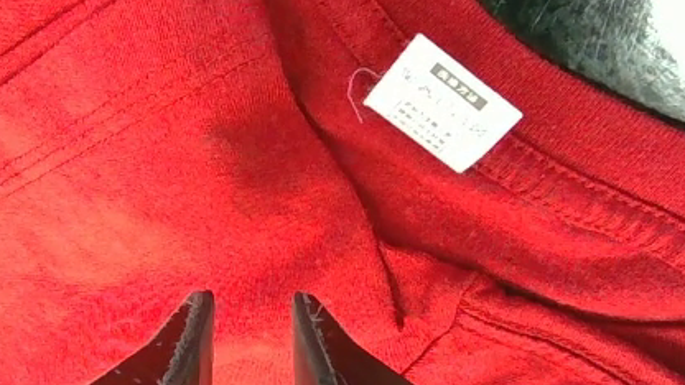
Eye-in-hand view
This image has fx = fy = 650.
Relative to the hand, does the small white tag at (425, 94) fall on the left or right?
right
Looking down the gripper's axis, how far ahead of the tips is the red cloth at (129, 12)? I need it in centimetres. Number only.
4
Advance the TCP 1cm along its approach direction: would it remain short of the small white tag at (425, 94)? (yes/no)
yes
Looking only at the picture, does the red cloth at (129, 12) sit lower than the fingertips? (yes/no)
no
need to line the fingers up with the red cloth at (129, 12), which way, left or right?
left
